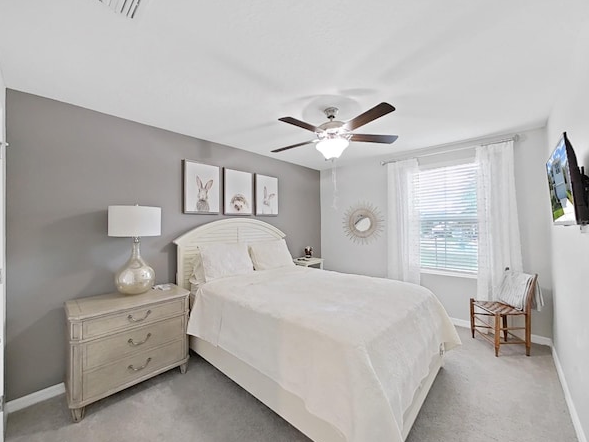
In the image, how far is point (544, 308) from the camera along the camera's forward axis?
315cm

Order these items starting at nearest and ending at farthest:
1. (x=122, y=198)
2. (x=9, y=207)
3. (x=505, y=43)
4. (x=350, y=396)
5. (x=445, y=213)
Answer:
1. (x=350, y=396)
2. (x=505, y=43)
3. (x=9, y=207)
4. (x=122, y=198)
5. (x=445, y=213)

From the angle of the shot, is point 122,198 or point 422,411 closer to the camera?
point 422,411

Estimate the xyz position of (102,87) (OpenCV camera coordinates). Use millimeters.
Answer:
(-1572, -1091, 2094)

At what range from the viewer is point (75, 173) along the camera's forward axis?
2355 millimetres

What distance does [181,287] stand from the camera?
286 cm

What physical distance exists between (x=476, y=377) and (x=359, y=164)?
3336 millimetres

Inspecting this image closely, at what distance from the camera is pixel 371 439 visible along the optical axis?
1281 mm

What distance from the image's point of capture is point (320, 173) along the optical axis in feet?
17.5

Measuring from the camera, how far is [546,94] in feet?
7.78

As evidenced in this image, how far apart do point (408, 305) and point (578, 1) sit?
6.59ft

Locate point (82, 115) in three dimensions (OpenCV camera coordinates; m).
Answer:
(-2.01, -1.00, 2.41)

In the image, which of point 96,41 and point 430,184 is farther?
point 430,184

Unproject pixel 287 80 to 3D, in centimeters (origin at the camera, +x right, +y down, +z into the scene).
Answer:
(-6, -110, 206)

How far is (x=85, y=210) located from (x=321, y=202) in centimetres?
386

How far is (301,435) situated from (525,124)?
382 centimetres

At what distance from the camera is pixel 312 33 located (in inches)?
61.8

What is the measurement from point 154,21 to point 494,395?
3.62 meters

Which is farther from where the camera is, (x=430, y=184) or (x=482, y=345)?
(x=430, y=184)

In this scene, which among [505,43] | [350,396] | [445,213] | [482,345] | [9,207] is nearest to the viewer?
[350,396]

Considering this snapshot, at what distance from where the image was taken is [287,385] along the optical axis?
167cm

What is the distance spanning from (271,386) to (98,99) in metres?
2.81

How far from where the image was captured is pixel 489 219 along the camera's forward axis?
3.40 meters
